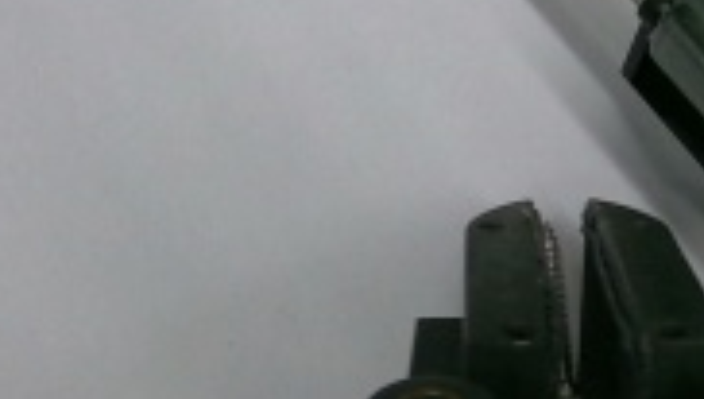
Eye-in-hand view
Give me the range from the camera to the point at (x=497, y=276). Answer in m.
0.081 m.

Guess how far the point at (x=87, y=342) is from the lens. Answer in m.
0.119 m.

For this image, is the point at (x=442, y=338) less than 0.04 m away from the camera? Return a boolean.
False

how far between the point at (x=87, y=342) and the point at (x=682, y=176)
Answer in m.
0.084 m.

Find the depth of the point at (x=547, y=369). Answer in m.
0.070 m.

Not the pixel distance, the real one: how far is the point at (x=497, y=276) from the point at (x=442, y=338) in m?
0.008 m.

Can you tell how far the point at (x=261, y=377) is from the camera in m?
0.114 m.

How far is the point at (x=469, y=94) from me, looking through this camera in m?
0.119 m.

